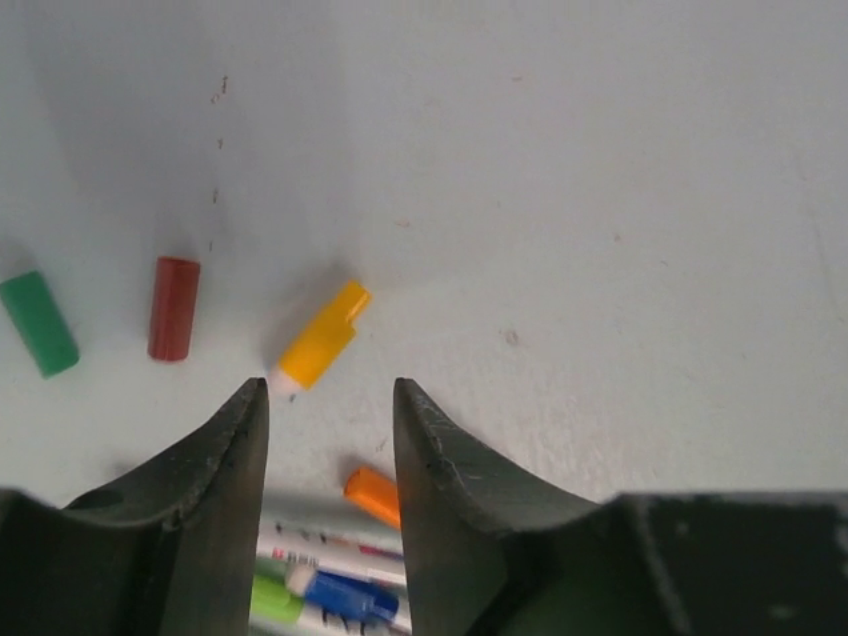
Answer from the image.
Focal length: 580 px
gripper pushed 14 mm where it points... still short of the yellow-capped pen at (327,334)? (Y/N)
Y

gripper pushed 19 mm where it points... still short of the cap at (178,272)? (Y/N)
Y

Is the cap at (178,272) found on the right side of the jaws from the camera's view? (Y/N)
N

